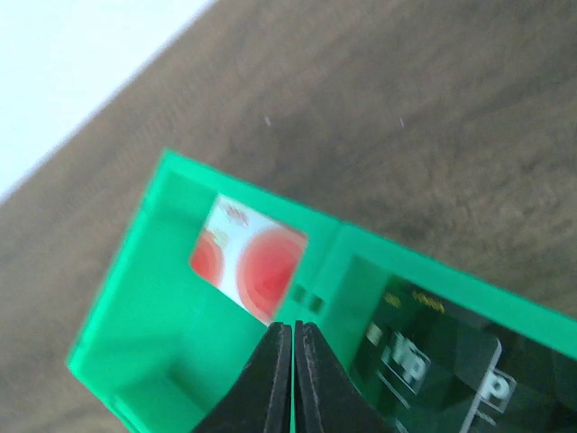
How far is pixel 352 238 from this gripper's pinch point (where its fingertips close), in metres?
0.06

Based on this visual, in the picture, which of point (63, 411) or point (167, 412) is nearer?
point (167, 412)

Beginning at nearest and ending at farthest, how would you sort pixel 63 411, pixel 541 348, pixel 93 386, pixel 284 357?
pixel 284 357
pixel 541 348
pixel 93 386
pixel 63 411

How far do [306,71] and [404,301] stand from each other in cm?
18.6

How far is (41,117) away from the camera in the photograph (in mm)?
386

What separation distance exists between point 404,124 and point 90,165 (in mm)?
329

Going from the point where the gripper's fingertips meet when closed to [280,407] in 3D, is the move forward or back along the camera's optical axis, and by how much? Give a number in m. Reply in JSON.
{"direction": "back", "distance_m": 0.035}

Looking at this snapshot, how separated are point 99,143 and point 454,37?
13.92 inches

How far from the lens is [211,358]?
0.821ft

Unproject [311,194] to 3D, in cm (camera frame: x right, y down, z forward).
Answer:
(1.7, -1.5, 24.4)

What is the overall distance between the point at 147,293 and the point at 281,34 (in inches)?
8.98

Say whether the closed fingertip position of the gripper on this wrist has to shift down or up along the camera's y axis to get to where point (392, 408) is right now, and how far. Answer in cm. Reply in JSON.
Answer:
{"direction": "down", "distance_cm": 5.2}

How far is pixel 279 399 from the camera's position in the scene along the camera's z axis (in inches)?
2.42

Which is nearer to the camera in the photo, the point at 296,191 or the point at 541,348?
the point at 541,348

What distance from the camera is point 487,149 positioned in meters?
0.20

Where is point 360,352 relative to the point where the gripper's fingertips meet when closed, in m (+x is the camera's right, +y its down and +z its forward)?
(0.037, 0.037, 0.089)

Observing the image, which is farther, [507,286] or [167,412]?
[167,412]

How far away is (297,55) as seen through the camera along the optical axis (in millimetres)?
279

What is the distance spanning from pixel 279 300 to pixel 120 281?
0.09 meters

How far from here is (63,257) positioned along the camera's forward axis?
0.37m

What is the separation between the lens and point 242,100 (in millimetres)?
296

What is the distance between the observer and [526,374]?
0.487ft

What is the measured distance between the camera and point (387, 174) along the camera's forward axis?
22.2 centimetres

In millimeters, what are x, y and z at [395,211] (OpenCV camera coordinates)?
(66, -3, 214)

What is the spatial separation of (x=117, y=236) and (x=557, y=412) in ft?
1.10

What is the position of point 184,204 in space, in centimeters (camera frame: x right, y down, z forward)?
(-6.4, -0.8, 22.0)

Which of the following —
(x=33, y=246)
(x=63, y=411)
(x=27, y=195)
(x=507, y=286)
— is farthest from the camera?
(x=27, y=195)
